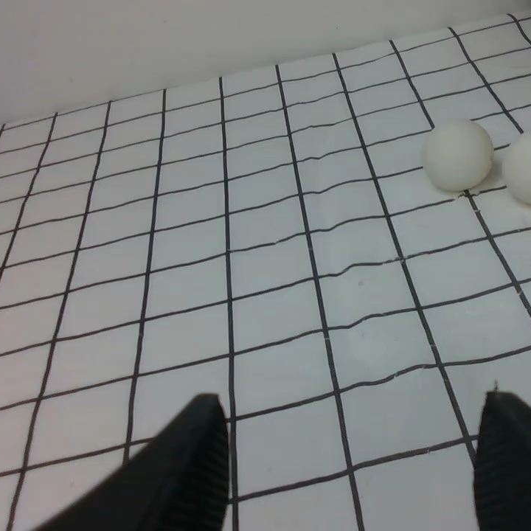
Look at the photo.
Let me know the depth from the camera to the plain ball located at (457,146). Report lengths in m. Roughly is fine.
0.37 meters or so.
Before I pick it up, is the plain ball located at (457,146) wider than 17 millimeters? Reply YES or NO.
YES
